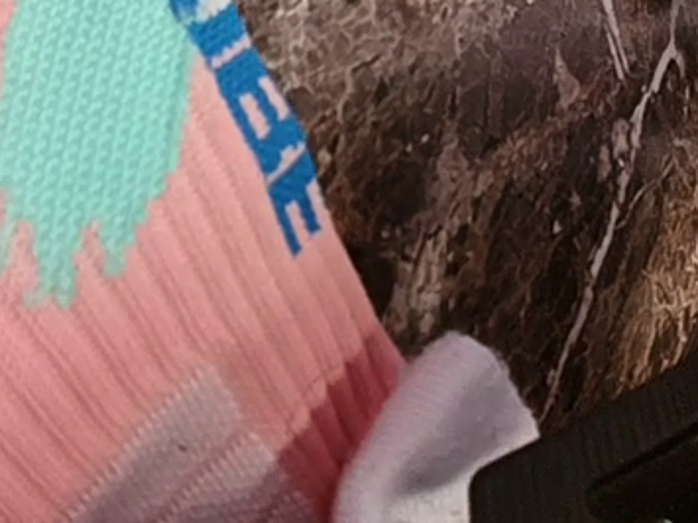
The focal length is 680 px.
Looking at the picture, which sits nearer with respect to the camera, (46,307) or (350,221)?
(46,307)

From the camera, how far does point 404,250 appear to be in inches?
4.90

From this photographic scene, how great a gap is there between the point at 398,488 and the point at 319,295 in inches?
1.17

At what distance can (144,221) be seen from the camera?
7.3 centimetres

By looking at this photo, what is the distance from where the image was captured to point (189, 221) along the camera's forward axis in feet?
0.255

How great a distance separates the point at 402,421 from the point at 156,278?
0.037m

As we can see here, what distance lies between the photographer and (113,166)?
0.070 meters

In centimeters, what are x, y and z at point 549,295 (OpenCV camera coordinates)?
(4.9, 0.9, 16.1)

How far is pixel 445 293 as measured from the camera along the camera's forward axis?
0.133 meters

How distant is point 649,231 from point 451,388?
142 mm

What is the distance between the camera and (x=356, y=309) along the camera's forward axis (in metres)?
0.104

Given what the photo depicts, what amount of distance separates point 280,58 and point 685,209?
0.183 metres

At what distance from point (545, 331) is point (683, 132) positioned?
114mm

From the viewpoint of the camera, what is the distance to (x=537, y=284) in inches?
6.18

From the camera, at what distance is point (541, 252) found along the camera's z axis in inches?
6.18

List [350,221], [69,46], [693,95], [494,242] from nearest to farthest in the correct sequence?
1. [69,46]
2. [350,221]
3. [494,242]
4. [693,95]

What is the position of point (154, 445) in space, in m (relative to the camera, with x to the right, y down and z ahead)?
(-0.024, 0.022, 0.078)

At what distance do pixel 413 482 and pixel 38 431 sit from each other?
0.048 meters

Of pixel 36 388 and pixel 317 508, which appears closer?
pixel 36 388

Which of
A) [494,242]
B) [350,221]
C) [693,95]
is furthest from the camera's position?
[693,95]

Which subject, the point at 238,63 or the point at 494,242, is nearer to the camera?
the point at 238,63

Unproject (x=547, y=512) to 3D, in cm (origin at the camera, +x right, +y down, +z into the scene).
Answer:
(2.6, 3.3, 8.2)

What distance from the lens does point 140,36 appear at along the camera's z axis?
0.071 m
